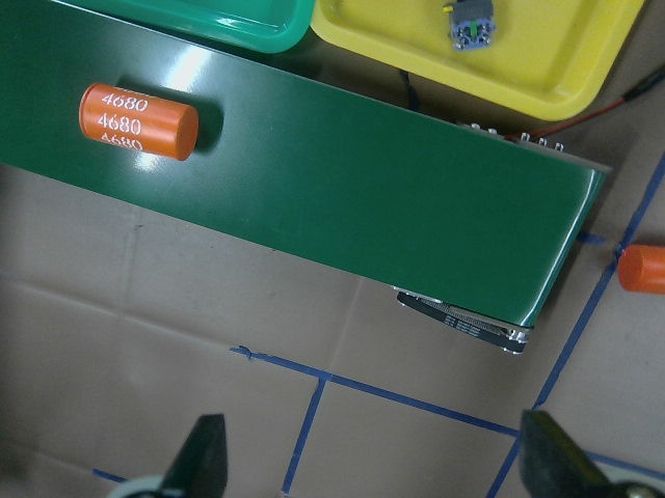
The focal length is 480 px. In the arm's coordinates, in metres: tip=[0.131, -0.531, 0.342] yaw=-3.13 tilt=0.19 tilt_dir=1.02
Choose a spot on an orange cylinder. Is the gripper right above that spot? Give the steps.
Orange cylinder: pixel (116, 116)
Where the gripper would land: (380, 238)
Gap right in the image ~ -0.208 m
Gap up in the image ~ 0.106 m
Image right, in the arm's axes = (cos(yaw), sin(yaw)) = (cos(-3.13), sin(-3.13)) = (-1.000, -0.012)
Image up, in the arm's axes = (-sin(yaw), cos(yaw)) = (0.012, -1.000)
Move = gap right * image right + gap up * image up = -0.208 * (-1.000, -0.012) + 0.106 * (0.012, -1.000) = (0.209, -0.104) m
New position = tip + move = (0.131, -0.531) + (0.209, -0.104) = (0.340, -0.635) m
Length of the move = sqrt(0.209**2 + (-0.104)**2) = 0.233 m
Lined up (within 0.02 m)? 0.233 >= 0.02, so no
